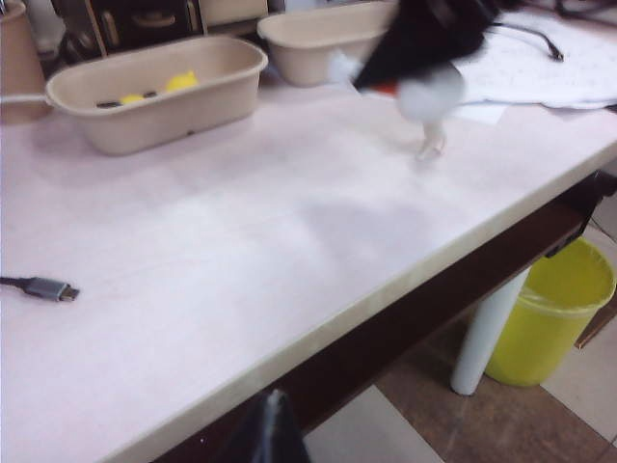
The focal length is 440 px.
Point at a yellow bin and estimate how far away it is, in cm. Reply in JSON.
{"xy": [558, 313], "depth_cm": 82.5}
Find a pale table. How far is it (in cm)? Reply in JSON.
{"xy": [241, 251], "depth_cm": 28.5}
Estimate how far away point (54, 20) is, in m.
0.562
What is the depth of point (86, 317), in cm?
24.7
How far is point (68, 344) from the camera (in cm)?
23.4
